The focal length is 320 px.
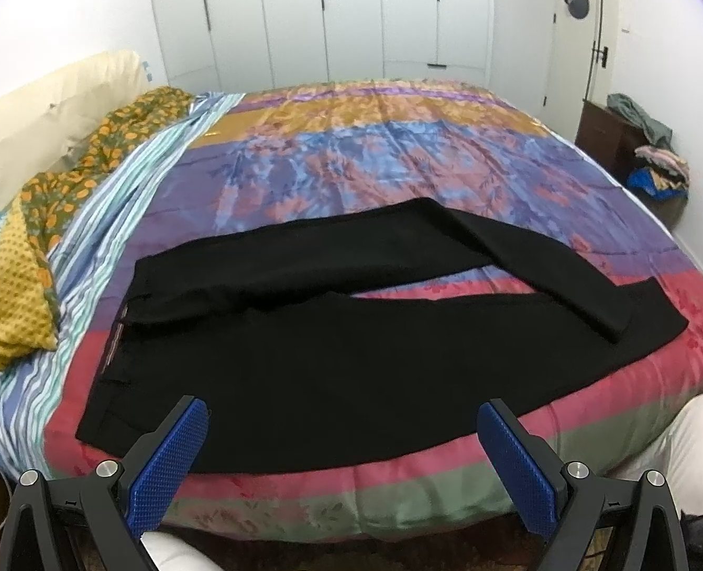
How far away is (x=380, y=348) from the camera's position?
0.358 meters

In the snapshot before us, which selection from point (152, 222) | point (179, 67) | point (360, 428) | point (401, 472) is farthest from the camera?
point (179, 67)

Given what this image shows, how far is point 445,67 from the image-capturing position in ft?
6.385

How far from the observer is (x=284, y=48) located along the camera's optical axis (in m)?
1.790

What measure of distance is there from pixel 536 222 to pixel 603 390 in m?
0.359

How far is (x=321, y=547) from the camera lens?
1.782ft

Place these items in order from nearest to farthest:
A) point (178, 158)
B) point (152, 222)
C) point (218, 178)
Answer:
point (152, 222), point (218, 178), point (178, 158)

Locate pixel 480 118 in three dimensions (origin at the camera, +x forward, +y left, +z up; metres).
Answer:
(0.977, -0.461, 0.602)

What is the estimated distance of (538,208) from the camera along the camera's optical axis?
22.59 inches

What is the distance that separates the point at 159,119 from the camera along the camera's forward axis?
3.213 feet

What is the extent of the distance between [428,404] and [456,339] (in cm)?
9.2

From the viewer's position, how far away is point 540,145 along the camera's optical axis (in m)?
0.820

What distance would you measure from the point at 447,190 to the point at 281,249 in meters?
0.354

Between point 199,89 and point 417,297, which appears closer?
point 417,297

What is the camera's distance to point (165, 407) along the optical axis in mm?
305

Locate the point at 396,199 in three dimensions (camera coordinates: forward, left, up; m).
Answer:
(0.595, -0.085, 0.163)

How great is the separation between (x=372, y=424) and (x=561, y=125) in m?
3.357

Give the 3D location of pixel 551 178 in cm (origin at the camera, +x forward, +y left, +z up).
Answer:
(65.7, -49.5, 27.1)

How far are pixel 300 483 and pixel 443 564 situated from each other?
55.6 cm

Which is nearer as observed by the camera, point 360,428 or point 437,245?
point 360,428

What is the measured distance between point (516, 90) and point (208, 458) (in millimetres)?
3348

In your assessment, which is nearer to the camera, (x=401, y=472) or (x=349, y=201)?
(x=401, y=472)

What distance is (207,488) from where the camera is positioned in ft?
0.829
